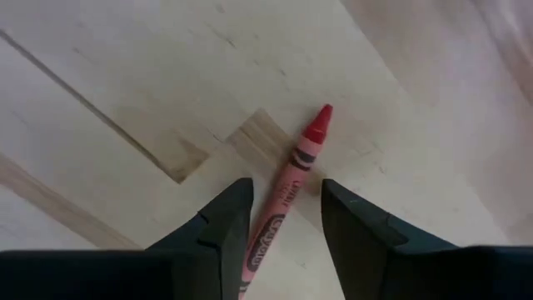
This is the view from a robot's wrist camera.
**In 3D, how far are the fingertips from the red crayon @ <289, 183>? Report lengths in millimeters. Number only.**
8

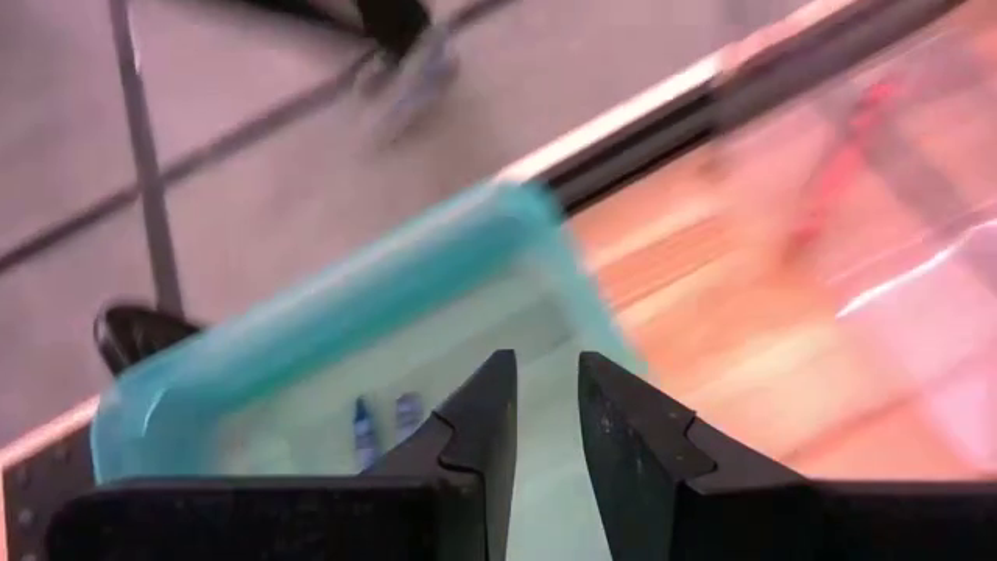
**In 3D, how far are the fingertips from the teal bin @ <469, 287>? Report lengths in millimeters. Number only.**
138

